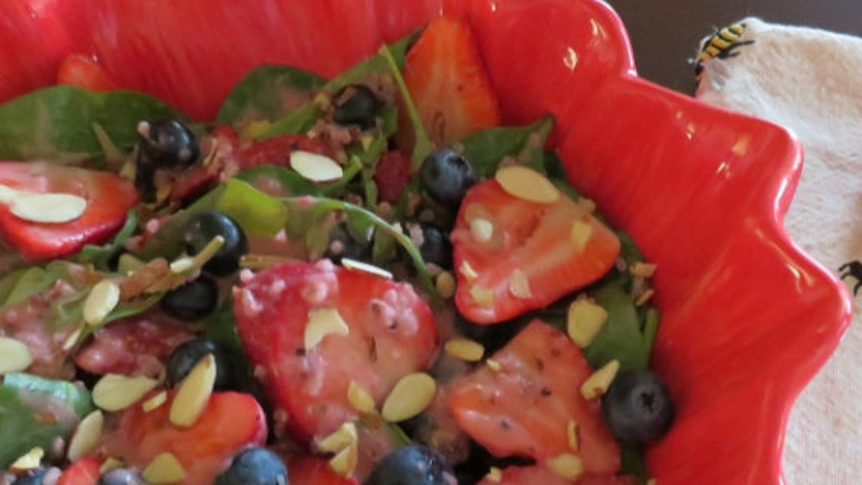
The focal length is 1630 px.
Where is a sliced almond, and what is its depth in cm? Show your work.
Pixel: (49, 206)
Opposite edges: (9, 206), (87, 208)
Span in the image = √((87 − 9)² + (208 − 206)²) = 78 px
Real span ≈ 1.5 cm
Depth = focal length × real span / span in the image = 1630 × 1.5 / 78 = 31.3 cm
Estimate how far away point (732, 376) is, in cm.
29.8
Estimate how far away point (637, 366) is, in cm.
31.3
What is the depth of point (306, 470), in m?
0.299
